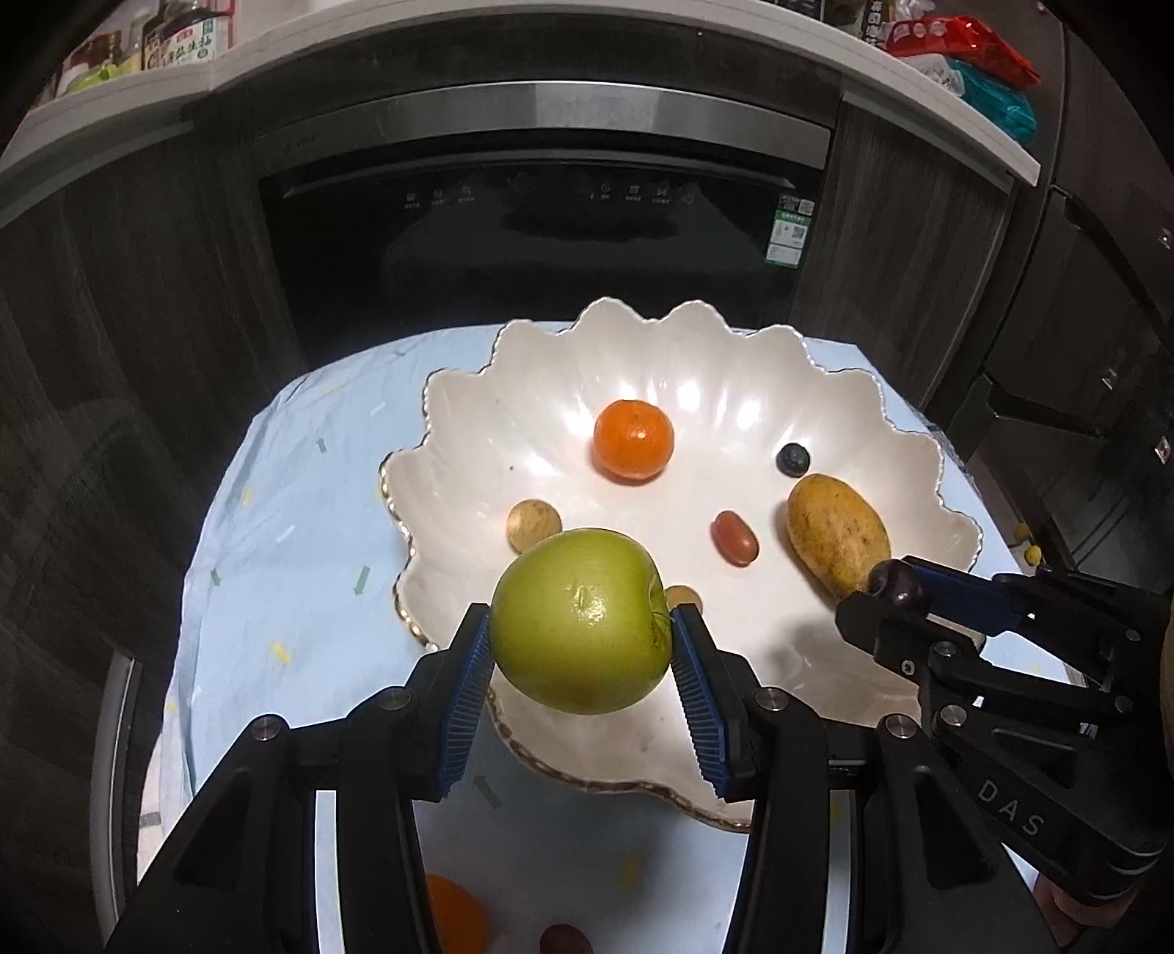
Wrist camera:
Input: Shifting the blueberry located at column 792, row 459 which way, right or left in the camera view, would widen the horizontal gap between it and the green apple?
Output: right
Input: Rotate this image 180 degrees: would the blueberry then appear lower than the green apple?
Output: yes
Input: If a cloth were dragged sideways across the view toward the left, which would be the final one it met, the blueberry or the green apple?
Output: the green apple
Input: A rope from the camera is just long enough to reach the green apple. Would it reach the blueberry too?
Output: no
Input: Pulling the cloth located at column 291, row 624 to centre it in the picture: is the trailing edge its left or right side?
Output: left
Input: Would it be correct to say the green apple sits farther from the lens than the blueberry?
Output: no
